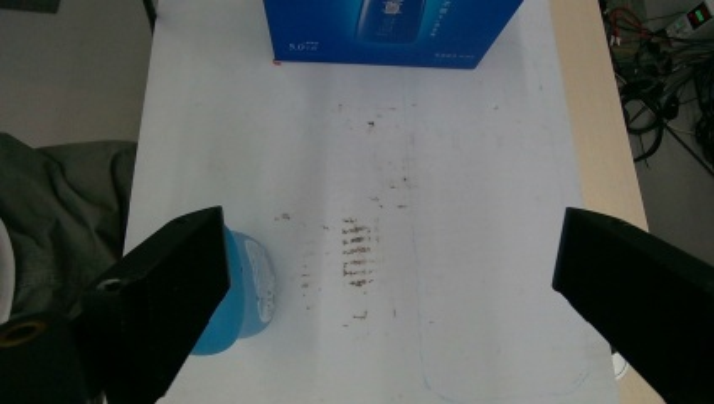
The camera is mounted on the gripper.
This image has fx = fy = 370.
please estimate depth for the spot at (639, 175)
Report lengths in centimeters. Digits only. 121.7
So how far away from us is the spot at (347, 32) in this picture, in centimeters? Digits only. 38.6
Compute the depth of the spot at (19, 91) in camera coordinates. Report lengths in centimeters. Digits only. 108.3
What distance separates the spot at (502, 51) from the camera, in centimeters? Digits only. 46.3
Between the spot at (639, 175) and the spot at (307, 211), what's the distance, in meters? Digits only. 1.298
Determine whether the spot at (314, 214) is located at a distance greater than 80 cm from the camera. Nope
